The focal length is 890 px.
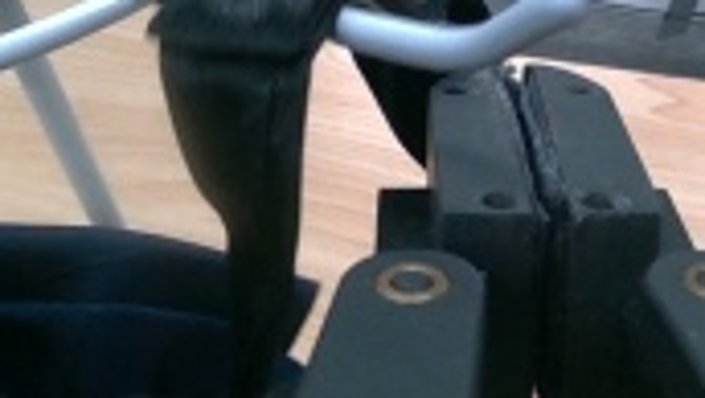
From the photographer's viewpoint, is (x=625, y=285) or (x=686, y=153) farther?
(x=686, y=153)

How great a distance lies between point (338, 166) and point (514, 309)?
1.020ft

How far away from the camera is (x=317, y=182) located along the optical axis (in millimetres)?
385

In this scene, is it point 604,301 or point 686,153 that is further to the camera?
point 686,153

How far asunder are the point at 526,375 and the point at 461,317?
2.0 centimetres

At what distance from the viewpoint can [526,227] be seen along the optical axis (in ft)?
0.26

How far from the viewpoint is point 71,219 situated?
399 mm

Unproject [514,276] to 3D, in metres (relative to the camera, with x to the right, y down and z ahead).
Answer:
(0.015, 0.007, 0.080)

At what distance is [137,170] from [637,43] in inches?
50.08

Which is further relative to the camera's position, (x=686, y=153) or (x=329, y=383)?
(x=686, y=153)

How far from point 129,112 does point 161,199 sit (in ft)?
0.25

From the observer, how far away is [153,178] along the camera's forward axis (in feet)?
1.34

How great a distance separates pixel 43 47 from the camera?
100 mm

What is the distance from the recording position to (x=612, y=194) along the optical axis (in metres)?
0.08

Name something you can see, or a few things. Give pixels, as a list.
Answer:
- black strap (239, 121)

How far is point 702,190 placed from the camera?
13.24 inches

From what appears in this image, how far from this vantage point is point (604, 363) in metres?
0.08

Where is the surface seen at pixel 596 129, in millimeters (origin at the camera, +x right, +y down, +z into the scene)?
(25, -7, 90)
